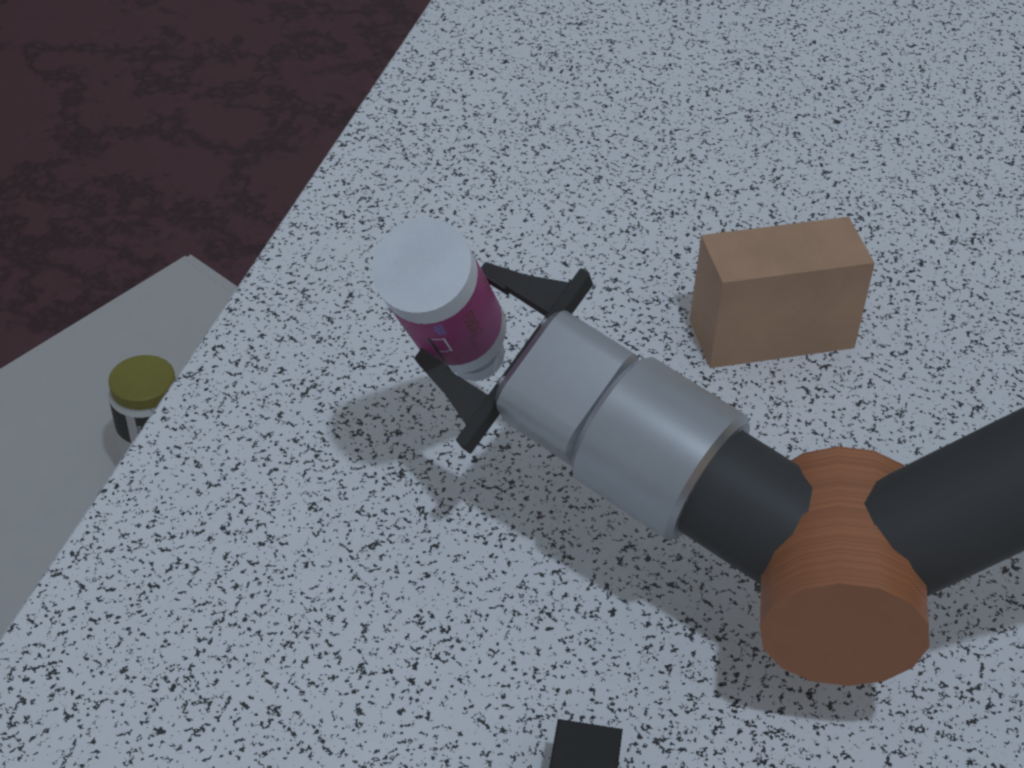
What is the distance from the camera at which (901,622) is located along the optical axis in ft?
2.26

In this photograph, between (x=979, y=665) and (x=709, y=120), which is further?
(x=709, y=120)

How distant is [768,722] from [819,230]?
0.29m

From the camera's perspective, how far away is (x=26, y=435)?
157.2cm

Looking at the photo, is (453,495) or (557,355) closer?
(557,355)

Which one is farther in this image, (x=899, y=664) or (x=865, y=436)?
(x=865, y=436)

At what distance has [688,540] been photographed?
2.738ft

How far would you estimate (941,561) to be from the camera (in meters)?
0.69

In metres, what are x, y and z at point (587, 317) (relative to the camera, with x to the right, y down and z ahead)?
(0.044, -0.039, 0.951)

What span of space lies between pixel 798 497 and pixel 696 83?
478mm

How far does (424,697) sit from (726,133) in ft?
1.57

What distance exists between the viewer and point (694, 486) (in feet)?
2.37

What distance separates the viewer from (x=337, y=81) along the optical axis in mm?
2734

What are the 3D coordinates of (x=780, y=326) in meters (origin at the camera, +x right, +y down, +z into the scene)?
(0.150, -0.032, 0.911)

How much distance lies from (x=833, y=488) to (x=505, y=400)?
155mm

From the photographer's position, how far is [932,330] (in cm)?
94.9

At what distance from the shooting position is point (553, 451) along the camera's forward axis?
771mm
